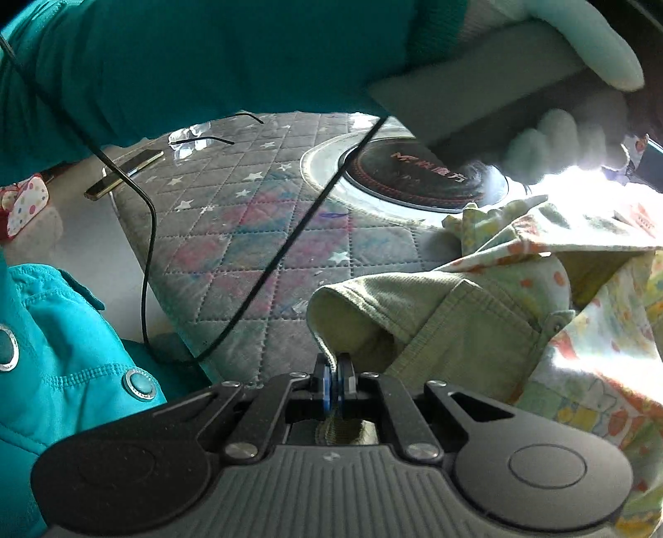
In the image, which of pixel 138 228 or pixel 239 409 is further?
pixel 138 228

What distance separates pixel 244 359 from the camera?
20.6 cm

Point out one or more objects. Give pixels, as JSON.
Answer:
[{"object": "round inset hotplate", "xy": [410, 174]}, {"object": "black cable", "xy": [290, 240]}, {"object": "garment", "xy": [539, 298]}]

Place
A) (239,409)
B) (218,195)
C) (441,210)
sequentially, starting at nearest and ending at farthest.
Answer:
(239,409), (441,210), (218,195)

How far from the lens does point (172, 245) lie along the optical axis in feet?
1.02

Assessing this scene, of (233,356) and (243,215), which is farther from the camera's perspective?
(243,215)

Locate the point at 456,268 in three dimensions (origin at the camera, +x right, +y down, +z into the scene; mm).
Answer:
(75, -11, 176)

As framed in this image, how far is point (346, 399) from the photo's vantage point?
3.73 inches

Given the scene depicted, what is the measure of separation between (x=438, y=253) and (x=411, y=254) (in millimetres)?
26

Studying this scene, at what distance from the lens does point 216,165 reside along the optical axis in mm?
460

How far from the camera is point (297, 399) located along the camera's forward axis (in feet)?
0.30

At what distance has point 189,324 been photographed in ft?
0.77

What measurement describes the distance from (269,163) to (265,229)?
0.600 feet

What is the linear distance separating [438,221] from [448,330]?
0.18 metres

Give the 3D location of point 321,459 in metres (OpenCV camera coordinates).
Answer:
(-0.002, 0.034, 0.054)

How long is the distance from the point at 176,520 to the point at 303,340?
0.18m

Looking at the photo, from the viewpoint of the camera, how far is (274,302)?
236 mm

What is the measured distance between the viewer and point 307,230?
0.29 m
